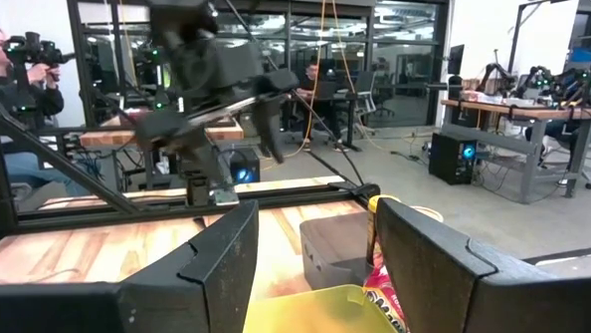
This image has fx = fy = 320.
**Question:** Give me the range from the camera to the spot at (428, 7). I need it in m. No need to be exact.
**Answer:** around 5.0 metres

**Question:** Is the camera more than 1.4 metres away from the spot at (204, 207)?
**Answer:** no

**Question:** For the spot at (564, 157) and the spot at (540, 212), how much farther from the camera is the first in m? No need to be exact.
**Answer:** around 0.5 metres

